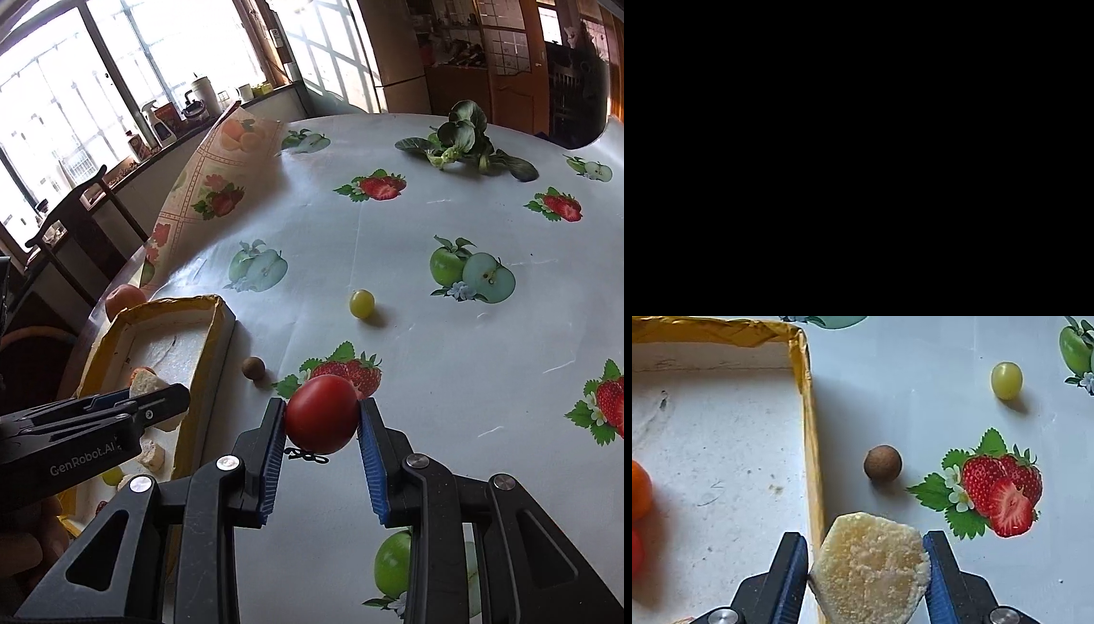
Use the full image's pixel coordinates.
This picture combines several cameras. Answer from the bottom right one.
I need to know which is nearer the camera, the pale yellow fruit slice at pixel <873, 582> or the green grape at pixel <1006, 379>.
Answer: The pale yellow fruit slice is closest.
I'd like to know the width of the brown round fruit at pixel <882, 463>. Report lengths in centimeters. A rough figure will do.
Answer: Somewhere near 2cm.
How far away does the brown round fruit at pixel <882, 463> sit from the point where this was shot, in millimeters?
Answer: I'd estimate 214mm.
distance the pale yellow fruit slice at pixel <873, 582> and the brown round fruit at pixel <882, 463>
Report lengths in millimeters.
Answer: Approximately 118mm.
